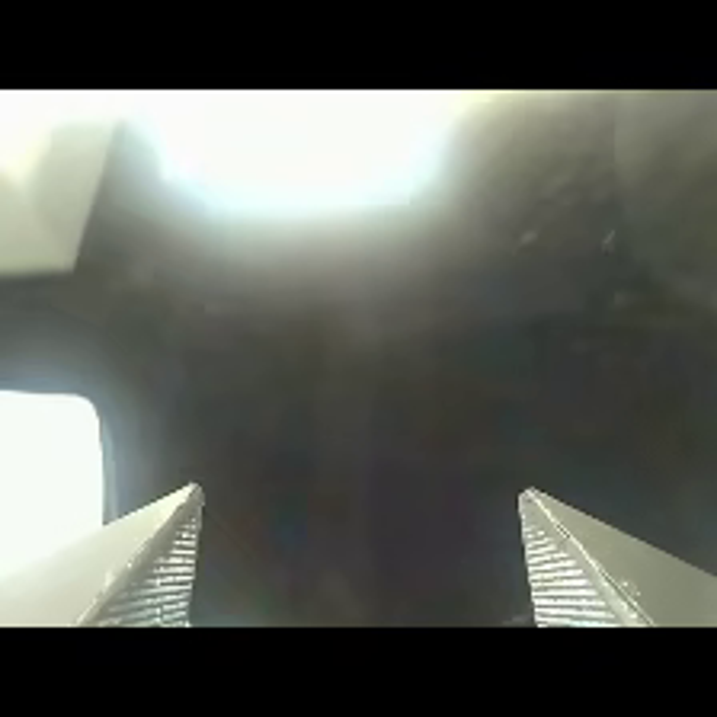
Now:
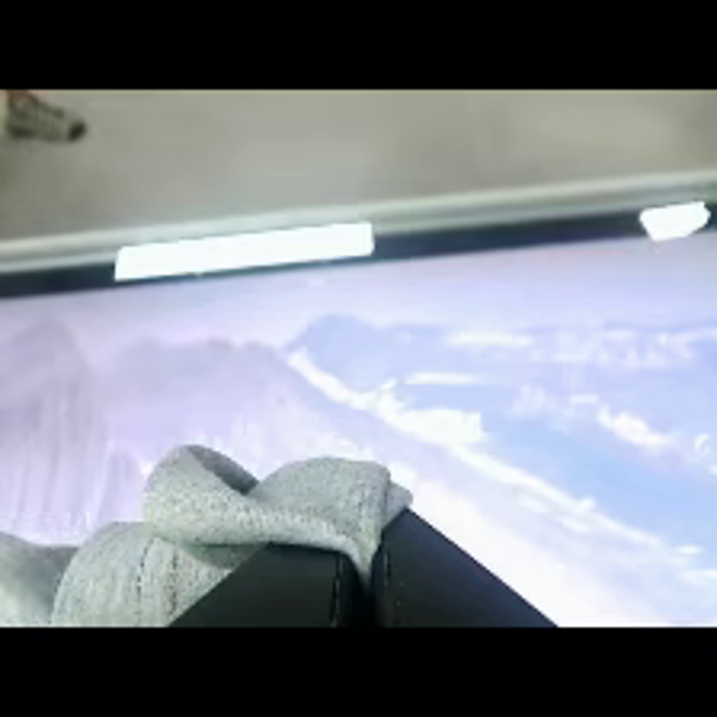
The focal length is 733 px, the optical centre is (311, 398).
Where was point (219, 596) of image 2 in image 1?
on the gripper
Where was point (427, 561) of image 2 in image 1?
on the gripper
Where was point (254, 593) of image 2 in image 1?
on the gripper
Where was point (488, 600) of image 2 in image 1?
on the gripper
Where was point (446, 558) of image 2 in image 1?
on the gripper
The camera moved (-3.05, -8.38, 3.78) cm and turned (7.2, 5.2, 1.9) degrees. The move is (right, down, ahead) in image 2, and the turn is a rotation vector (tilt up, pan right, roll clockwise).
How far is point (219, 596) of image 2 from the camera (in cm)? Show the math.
Same point in image 1: it moves with the camera, so can't triangulate
Depth by eye ≈ 11.0 cm
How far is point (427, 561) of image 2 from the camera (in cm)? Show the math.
Same point in image 1: it moves with the camera, so can't triangulate
Depth by eye ≈ 12.5 cm
